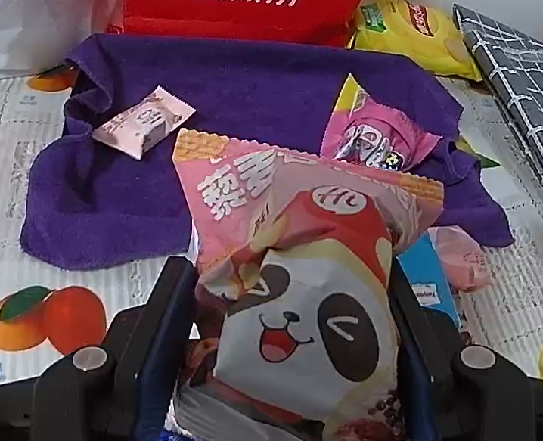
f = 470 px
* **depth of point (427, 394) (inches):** 3
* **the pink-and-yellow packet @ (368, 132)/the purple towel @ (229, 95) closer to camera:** pink-and-yellow packet
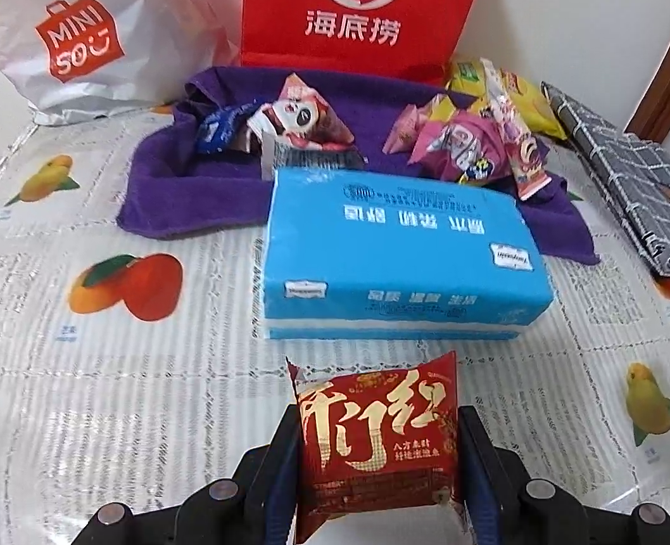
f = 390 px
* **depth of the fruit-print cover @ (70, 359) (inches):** 7
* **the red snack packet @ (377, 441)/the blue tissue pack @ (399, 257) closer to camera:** red snack packet
